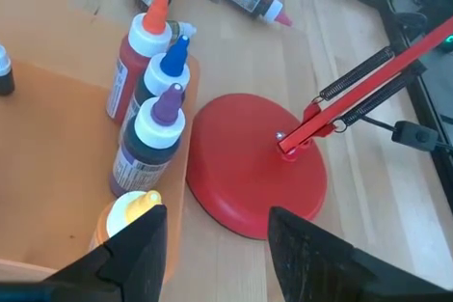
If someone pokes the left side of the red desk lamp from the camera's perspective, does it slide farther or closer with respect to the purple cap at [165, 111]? farther
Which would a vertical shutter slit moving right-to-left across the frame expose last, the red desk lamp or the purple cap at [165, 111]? the purple cap
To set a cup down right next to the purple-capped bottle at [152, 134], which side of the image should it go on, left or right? left
